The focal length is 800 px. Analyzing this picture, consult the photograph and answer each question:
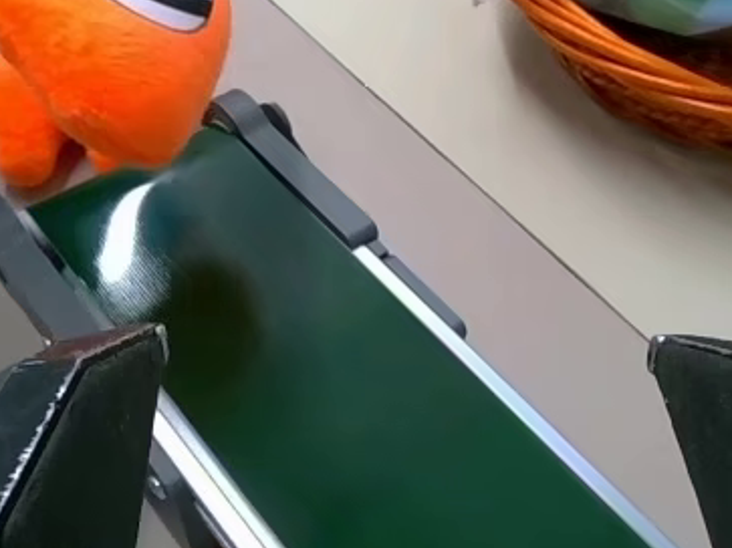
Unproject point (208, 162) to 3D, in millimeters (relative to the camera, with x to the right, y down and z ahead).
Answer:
(-57, -40, 289)

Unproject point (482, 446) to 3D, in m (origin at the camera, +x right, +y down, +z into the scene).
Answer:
(0.033, 0.049, 0.224)

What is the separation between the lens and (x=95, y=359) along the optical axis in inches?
3.07

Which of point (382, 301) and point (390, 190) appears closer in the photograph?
point (382, 301)

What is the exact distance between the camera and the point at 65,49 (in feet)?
0.62

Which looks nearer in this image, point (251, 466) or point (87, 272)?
point (251, 466)

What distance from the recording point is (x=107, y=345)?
8.3 cm

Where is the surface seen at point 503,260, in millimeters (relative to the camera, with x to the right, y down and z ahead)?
(59, -5, 346)

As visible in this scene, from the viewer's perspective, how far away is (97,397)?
75 millimetres

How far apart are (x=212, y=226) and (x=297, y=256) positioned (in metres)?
0.03

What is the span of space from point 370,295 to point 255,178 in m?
0.07

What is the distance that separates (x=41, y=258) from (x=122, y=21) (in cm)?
9.1

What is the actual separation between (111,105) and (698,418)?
153 millimetres

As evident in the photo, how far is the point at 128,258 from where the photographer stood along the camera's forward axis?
10.13 inches

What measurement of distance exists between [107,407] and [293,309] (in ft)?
0.56

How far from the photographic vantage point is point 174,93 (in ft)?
0.65

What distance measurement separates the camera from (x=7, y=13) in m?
0.19

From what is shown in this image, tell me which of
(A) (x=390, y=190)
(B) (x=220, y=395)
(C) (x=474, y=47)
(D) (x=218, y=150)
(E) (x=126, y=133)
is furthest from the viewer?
(C) (x=474, y=47)

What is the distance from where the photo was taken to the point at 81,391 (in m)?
0.07

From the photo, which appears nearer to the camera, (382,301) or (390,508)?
(390,508)

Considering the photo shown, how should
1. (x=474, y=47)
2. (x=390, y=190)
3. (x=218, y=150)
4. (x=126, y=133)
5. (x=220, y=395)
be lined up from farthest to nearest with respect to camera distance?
1. (x=474, y=47)
2. (x=390, y=190)
3. (x=218, y=150)
4. (x=220, y=395)
5. (x=126, y=133)

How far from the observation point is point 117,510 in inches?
3.21

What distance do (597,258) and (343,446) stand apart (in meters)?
0.18
